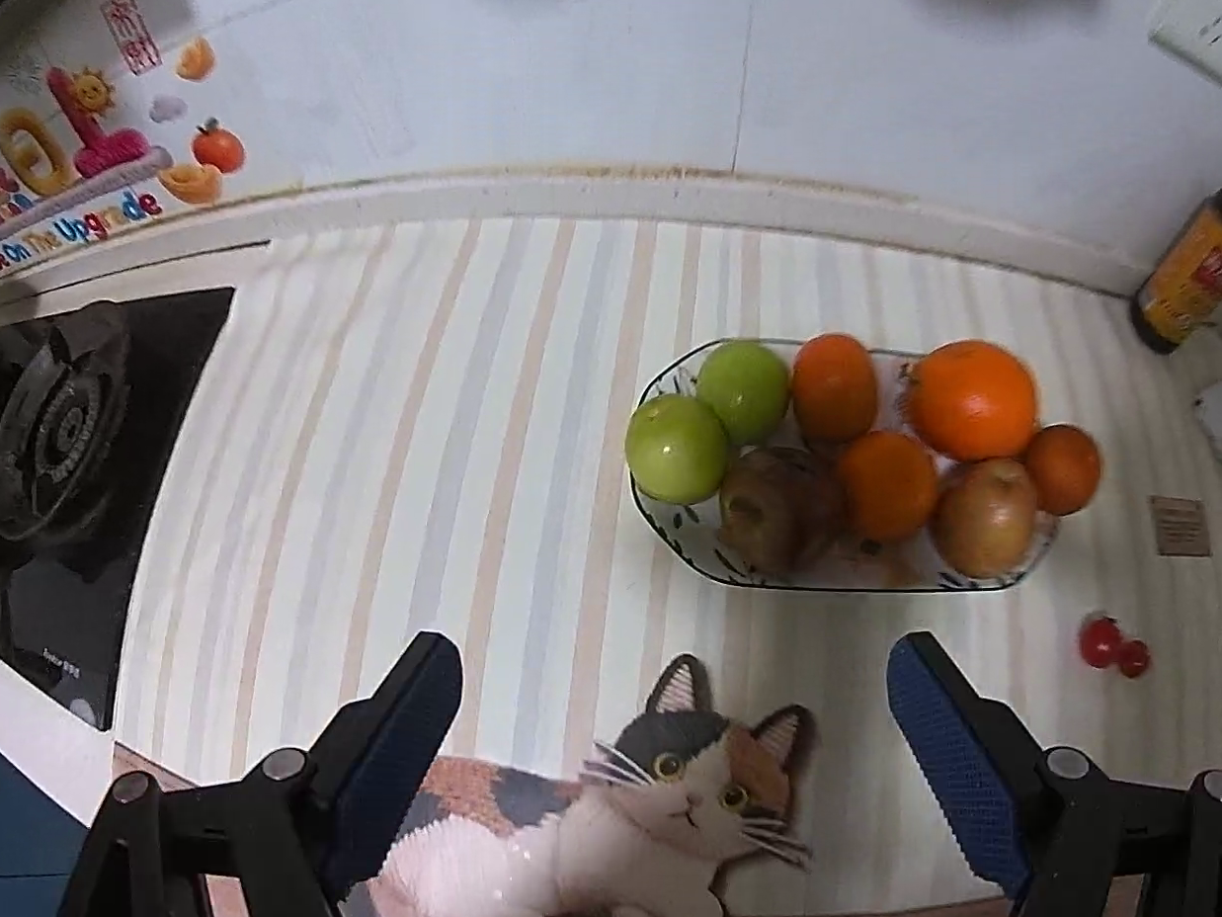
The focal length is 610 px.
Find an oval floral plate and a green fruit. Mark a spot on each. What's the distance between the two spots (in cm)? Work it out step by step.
Oval floral plate: at (855, 563), depth ≈ 33.2 cm
Green fruit: at (741, 384), depth ≈ 32.7 cm
Offset in the image plane ≈ 12.0 cm
Depth offset = 33.2 − 32.7 = 0.5 cm
Total distance = √(offset in the image plane² + depth offset²) = √(12.0² + 0.5²) = 12.0 cm
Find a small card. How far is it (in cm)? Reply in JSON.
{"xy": [1180, 518], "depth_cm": 35.6}
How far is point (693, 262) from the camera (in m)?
0.436
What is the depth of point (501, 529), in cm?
35.2
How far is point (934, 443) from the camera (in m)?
0.337
